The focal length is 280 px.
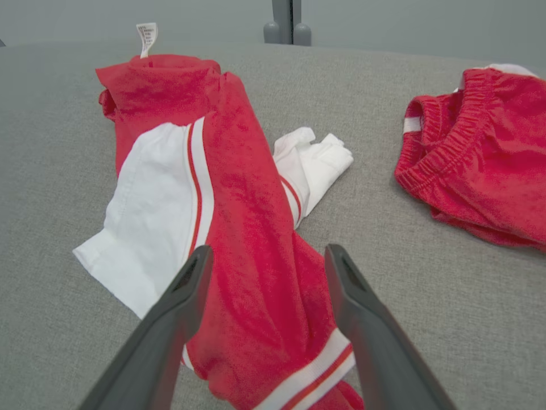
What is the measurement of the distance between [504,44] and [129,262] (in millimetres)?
766

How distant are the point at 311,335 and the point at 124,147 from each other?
205mm

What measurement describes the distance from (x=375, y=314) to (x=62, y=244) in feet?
0.807

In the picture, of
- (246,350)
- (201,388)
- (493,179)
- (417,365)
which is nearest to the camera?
(417,365)

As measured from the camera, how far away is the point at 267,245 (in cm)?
14.6

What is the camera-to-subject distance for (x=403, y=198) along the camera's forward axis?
0.215m

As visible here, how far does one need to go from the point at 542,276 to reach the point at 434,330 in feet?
0.275

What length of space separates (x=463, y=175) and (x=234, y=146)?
14.4 centimetres

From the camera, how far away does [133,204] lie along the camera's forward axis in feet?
0.647

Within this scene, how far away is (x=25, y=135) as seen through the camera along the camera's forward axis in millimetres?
298

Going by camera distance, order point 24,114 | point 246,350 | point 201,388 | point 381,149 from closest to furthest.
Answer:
point 246,350
point 201,388
point 381,149
point 24,114

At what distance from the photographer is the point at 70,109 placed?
1.041 ft

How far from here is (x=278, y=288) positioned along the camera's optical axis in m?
0.138

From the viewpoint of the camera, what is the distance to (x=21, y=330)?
187 mm

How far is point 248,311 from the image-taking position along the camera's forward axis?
5.21 inches

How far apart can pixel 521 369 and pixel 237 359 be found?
0.163 m

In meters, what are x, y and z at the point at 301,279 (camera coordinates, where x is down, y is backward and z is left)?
(0.039, -0.143, -0.015)

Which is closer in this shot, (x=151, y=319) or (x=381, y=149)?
(x=151, y=319)

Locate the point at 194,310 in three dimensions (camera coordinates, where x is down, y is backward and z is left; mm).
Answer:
(31, -80, 23)

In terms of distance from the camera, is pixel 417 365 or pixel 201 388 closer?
pixel 417 365

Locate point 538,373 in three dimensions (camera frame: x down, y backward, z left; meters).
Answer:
(0.095, -0.149, -0.151)

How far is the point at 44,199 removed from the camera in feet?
0.801
